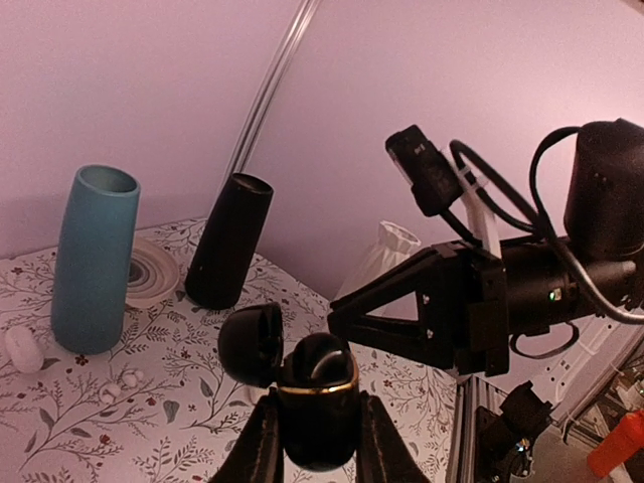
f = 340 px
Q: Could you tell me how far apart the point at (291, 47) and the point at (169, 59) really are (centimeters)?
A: 33 centimetres
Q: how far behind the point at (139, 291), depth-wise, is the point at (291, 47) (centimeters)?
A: 24 centimetres
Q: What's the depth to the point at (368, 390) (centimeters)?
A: 52 centimetres
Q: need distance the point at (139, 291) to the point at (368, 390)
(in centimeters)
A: 40 centimetres
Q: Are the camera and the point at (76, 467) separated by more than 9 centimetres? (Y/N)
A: Y
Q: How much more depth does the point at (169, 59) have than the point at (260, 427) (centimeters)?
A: 42 centimetres
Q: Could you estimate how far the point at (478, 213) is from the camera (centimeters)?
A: 18 centimetres
